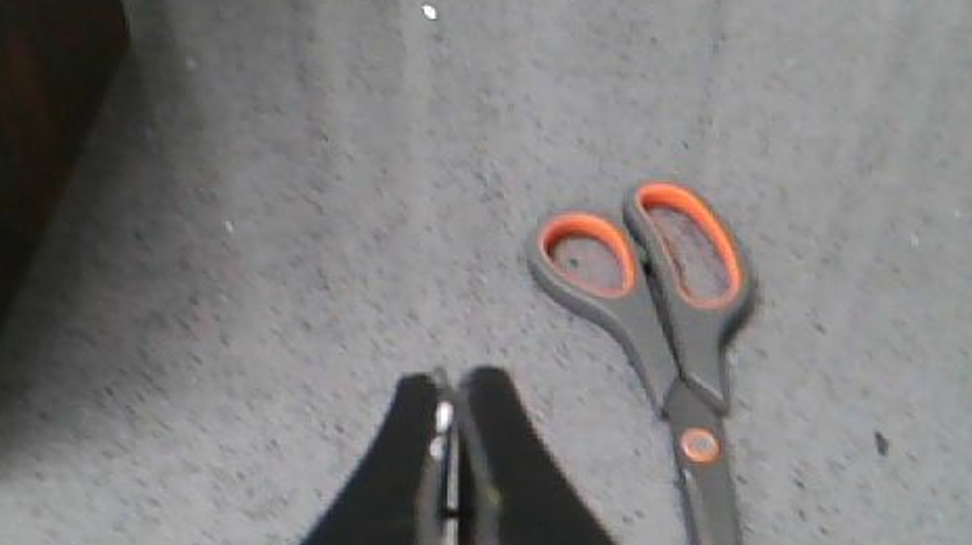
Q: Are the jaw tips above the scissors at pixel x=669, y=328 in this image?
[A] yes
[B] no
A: B
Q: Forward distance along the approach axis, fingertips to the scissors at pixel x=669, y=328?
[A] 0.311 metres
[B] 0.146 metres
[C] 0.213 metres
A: C
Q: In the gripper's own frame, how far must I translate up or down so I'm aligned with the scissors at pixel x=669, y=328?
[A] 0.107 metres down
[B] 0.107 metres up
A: A
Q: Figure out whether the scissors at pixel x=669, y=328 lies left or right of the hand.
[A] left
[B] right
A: B
